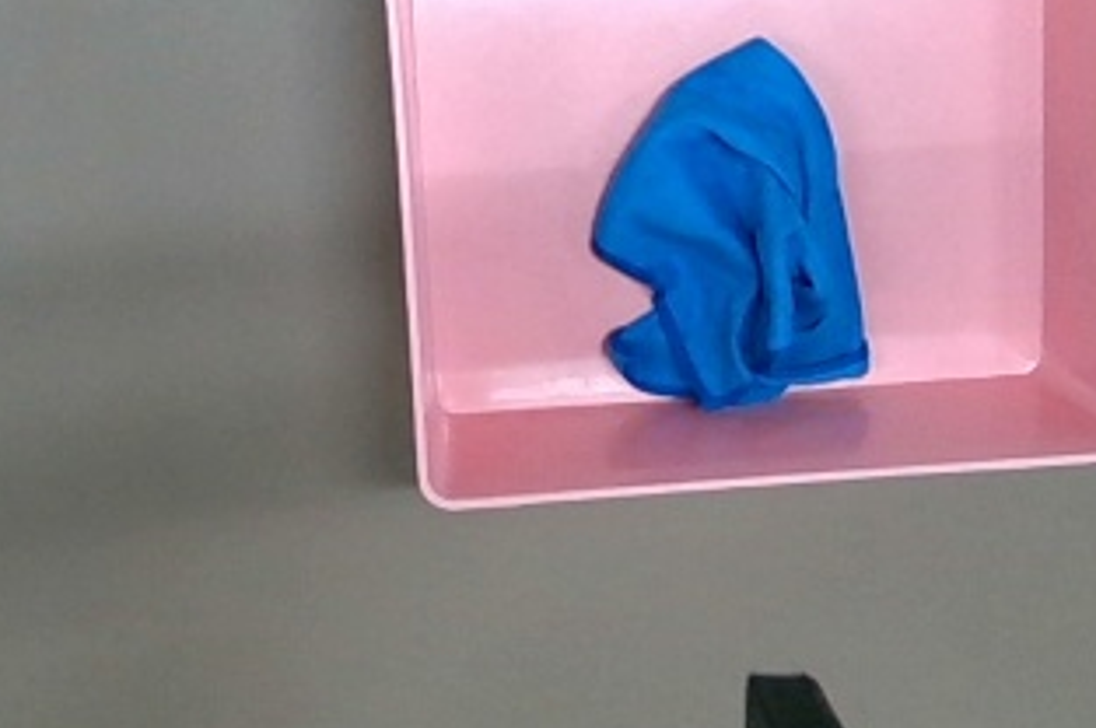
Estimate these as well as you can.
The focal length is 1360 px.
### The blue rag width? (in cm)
11.5 centimetres

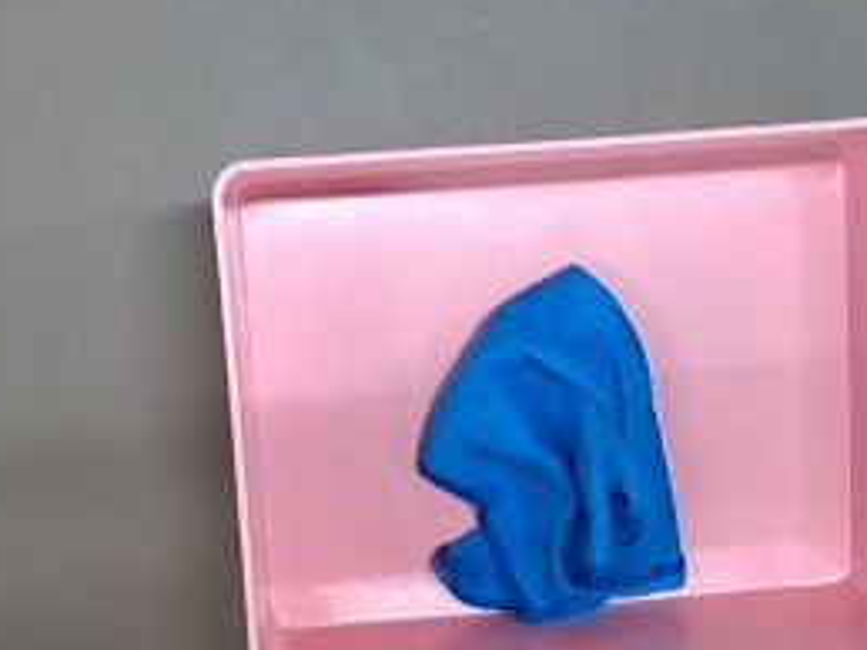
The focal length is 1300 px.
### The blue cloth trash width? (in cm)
11.6 centimetres

